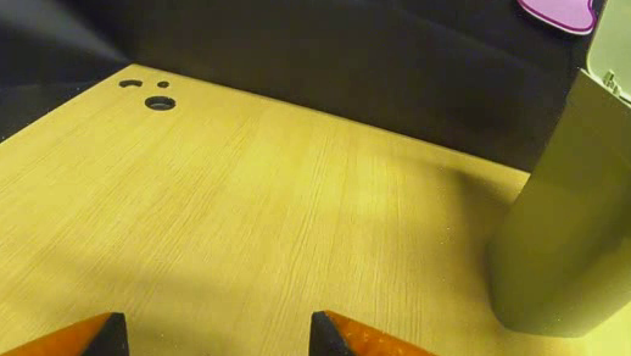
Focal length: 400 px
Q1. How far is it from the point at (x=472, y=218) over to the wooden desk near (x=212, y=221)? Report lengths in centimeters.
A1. 39.0 cm.

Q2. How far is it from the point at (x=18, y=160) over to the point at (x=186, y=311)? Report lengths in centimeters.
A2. 32.7 cm.

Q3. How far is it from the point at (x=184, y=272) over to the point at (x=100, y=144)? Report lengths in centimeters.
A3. 26.8 cm.

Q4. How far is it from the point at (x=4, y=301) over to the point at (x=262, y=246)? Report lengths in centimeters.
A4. 27.3 cm.

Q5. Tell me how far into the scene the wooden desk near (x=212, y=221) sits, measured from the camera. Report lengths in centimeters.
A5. 42.9 cm.

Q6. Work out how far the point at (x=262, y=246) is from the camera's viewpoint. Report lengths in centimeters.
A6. 41.9 cm.

